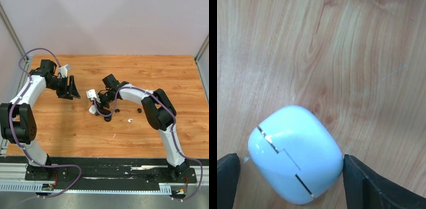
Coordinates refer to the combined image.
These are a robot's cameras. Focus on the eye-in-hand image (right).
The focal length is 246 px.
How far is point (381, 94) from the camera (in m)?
0.163
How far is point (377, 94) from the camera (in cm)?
16.3
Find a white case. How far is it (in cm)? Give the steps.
Pixel: (296, 154)
Edge pixels: (267, 117), (324, 191)
Size in pixels = √((324 - 267)² + (191 - 117)²) = 93 px
Real size ≈ 5.2 cm
Depth = focal length · real size / size in pixels = 246 · 5.2 / 93 = 13.8 cm
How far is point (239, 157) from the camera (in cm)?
15.4
